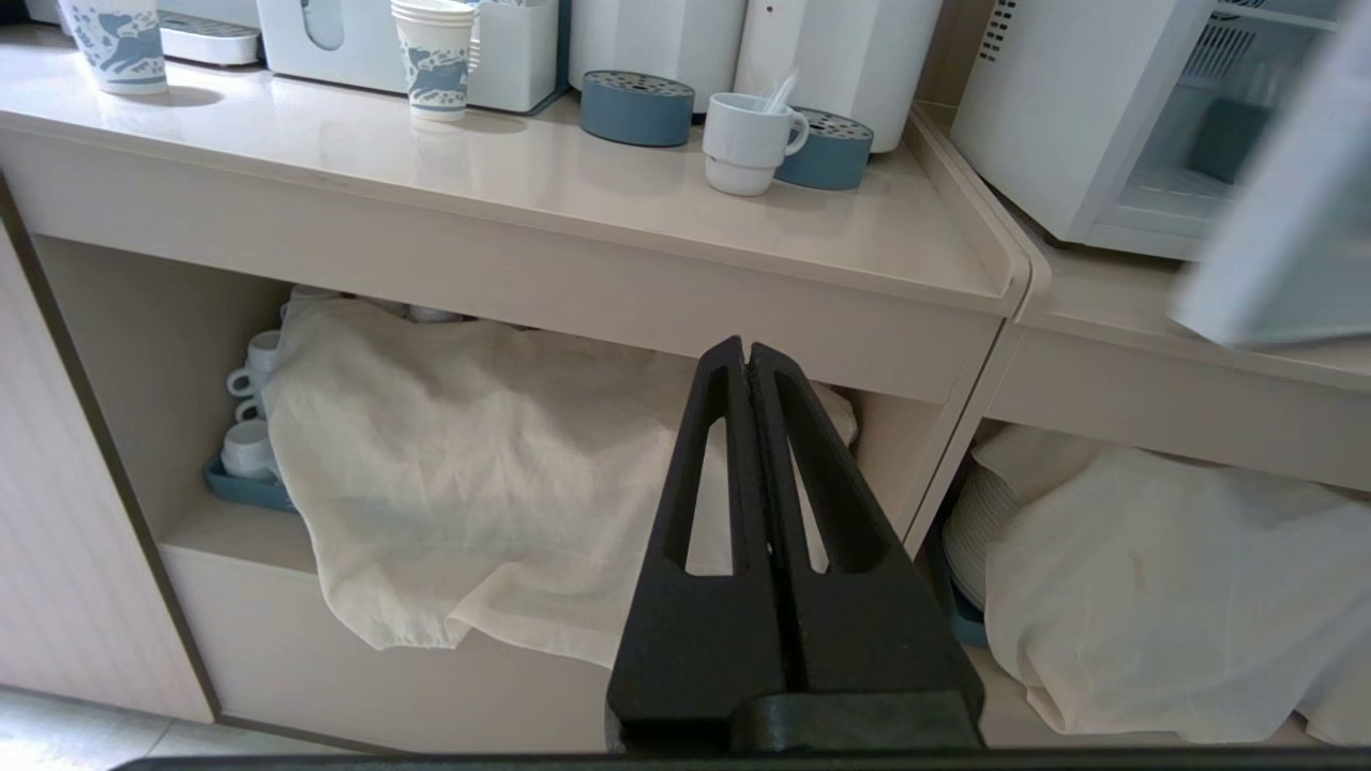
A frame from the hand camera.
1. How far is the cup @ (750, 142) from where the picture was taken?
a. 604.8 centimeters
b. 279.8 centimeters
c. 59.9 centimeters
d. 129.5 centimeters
c
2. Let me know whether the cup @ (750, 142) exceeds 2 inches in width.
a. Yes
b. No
a
